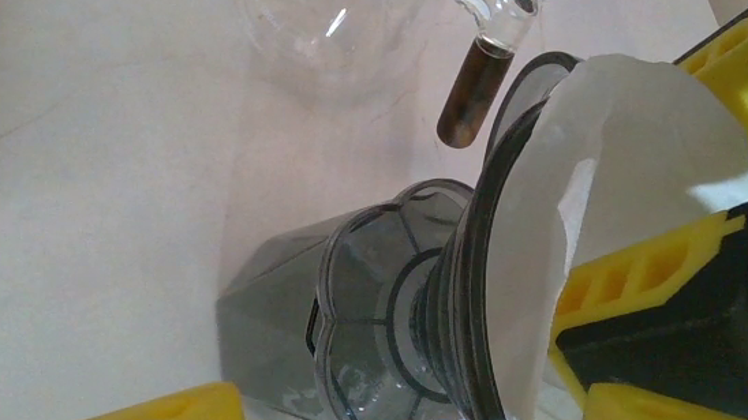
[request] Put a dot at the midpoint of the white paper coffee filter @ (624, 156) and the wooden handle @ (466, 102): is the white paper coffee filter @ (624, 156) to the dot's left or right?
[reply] right
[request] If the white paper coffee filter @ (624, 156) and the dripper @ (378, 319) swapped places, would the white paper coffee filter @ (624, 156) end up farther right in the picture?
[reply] no
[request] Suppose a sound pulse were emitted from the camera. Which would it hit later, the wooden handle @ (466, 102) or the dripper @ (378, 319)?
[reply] the wooden handle
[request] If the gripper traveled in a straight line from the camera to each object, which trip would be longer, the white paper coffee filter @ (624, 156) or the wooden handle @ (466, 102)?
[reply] the wooden handle
